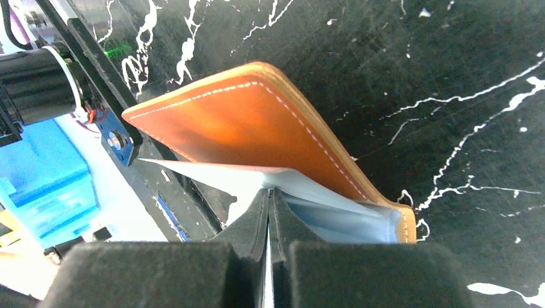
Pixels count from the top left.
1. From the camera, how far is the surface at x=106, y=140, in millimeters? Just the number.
299
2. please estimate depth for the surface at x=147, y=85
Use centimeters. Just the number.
20.0
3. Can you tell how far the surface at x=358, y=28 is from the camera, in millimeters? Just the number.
89
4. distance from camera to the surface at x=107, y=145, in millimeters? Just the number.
328
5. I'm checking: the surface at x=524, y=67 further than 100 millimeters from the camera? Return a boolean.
False
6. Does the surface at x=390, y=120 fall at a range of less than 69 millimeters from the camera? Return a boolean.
False
